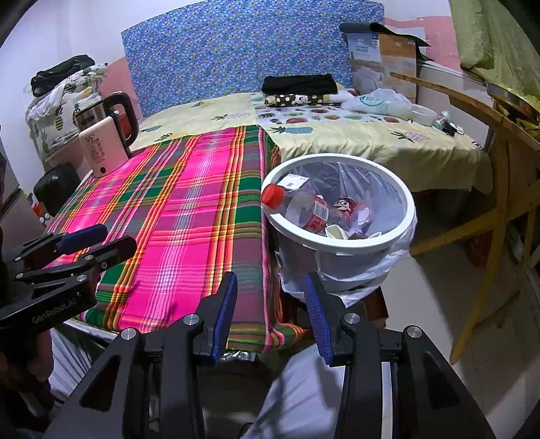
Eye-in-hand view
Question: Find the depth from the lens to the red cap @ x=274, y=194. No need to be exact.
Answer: approx. 27 cm

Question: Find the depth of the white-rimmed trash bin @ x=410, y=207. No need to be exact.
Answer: approx. 27 cm

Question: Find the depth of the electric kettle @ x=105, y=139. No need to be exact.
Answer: approx. 44 cm

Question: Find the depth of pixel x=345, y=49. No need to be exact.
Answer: approx. 112 cm

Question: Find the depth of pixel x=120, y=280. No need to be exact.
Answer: approx. 22 cm

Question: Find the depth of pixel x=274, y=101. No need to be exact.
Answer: approx. 106 cm

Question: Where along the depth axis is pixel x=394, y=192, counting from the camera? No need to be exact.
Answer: approx. 33 cm

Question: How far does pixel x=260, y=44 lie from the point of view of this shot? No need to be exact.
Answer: approx. 111 cm

